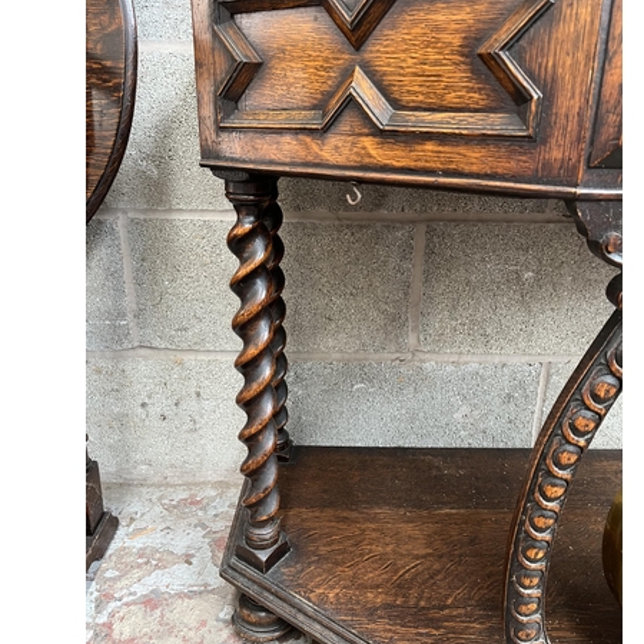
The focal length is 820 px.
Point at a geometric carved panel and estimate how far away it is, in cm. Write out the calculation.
Location: (365, 29)
Endpoints: (222, 66), (551, 3)
Apparent size = √((551 − 222)² + (66 − 3)²) = 335 px
Physical size ≈ 32.8 cm
Distance = focal length × physical size / apparent size = 820 × 32.8 / 335 = 80.3 cm
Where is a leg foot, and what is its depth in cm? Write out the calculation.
Location: (258, 621)
Endpoints: (236, 610), (282, 634)
Apparent size = √((282 − 236)² + (634 − 610)²) = 52 px
Physical size ≈ 6.9 cm
Distance = focal length × physical size / apparent size = 820 × 6.9 / 52 = 108.8 cm
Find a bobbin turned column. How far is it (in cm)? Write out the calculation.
Location: (261, 359)
Endpoints: (248, 175), (265, 570)
Apparent size = √((265 − 248)² + (570 − 175)²) = 395 px
Physical size ≈ 50.6 cm
Distance = focal length × physical size / apparent size = 820 × 50.6 / 395 = 105.0 cm
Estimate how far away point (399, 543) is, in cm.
111.5
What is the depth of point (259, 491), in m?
1.062
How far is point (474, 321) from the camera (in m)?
1.326
